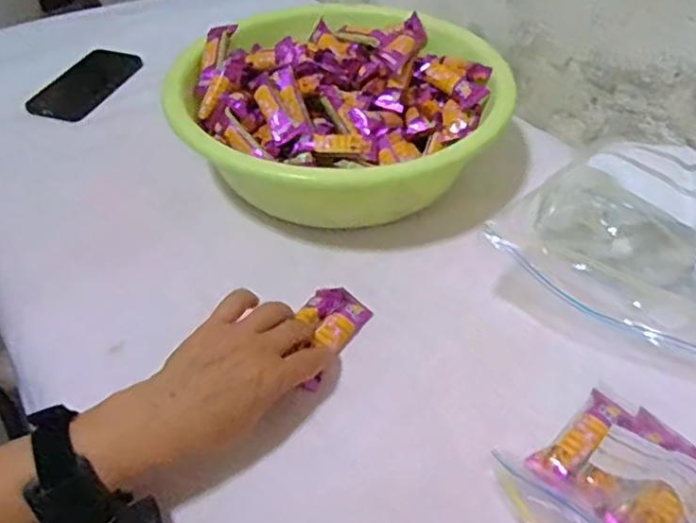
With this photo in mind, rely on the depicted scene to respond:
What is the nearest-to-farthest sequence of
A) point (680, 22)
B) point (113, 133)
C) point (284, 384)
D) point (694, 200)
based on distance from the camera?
point (284, 384)
point (694, 200)
point (680, 22)
point (113, 133)

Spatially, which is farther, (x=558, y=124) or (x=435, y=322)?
(x=558, y=124)

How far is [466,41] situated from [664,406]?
0.436 metres

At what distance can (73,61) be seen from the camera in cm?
83.0

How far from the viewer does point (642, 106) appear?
643 mm

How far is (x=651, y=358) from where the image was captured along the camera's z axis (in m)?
0.494

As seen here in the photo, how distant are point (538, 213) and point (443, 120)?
14.4 centimetres

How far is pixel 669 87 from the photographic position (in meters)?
0.617

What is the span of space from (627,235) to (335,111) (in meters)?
0.299

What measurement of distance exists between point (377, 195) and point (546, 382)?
21.4 centimetres

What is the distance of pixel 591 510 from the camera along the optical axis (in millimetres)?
385

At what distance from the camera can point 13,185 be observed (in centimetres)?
66.7

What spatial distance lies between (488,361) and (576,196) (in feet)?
0.558

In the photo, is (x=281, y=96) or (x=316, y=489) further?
(x=281, y=96)

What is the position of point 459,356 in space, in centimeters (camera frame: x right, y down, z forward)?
(9.4, 8.0, 51.7)

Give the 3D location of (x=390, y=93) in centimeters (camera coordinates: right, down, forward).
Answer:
(4.5, -17.7, 64.7)

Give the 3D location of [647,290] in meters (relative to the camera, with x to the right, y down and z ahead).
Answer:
(0.260, 0.026, 0.528)

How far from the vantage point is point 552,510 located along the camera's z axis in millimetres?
383

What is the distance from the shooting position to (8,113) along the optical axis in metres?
0.745

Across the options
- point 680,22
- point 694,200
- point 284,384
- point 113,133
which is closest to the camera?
point 284,384

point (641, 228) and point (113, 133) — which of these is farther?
point (113, 133)

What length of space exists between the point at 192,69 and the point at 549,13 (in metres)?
0.405

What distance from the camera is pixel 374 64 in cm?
67.3
